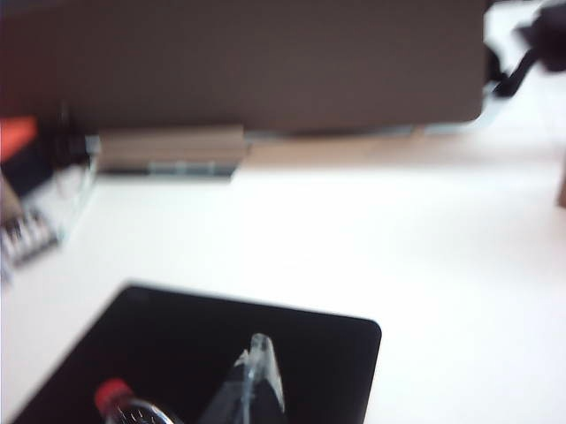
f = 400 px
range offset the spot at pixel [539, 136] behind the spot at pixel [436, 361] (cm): 24
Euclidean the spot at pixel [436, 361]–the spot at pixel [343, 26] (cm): 48
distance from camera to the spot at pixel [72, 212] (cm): 76
